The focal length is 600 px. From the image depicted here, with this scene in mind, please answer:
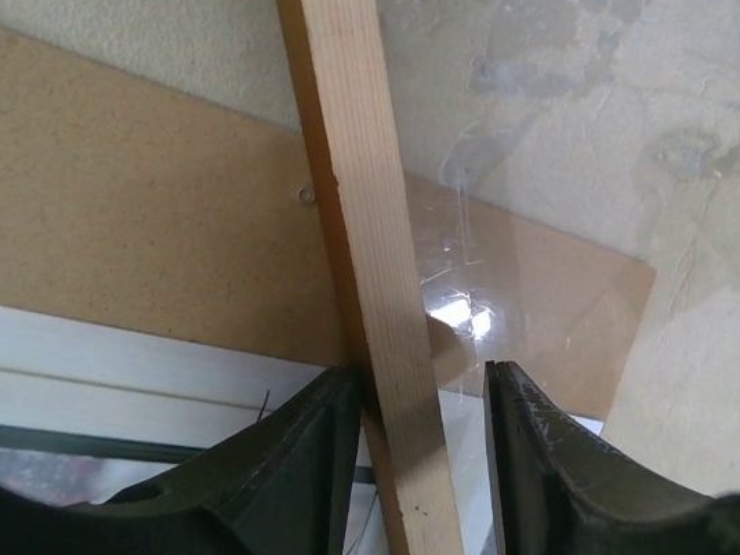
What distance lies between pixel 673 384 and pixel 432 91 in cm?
13.6

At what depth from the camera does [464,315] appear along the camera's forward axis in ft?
0.54

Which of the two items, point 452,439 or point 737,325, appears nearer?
point 452,439

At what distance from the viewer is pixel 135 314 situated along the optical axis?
0.14 m

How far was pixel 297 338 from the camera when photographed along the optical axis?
14.7 cm

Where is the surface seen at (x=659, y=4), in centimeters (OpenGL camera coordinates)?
(8.6, 8.1, -16.5)

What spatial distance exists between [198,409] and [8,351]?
3.8 cm

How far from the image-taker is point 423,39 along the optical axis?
145mm

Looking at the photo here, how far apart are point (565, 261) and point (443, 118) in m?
0.06

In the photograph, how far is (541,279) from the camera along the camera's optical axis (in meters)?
0.17

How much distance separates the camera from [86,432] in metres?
0.14

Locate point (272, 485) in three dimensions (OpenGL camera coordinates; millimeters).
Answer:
(-12, -27, -78)

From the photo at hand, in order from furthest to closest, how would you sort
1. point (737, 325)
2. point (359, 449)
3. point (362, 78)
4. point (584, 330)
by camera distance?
point (737, 325), point (584, 330), point (359, 449), point (362, 78)

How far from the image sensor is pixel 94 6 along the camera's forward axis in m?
0.12

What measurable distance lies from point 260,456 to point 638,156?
0.14 meters

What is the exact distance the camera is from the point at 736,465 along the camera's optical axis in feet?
0.73

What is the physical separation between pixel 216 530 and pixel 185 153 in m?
0.09

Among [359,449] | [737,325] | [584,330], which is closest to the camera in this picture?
[359,449]

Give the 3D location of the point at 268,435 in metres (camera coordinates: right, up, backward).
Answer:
(-0.016, -0.025, -0.097)

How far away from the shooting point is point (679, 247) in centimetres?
18.8

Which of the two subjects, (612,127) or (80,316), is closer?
(80,316)

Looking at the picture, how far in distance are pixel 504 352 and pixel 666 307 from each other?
0.07 meters

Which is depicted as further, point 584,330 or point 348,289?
point 584,330
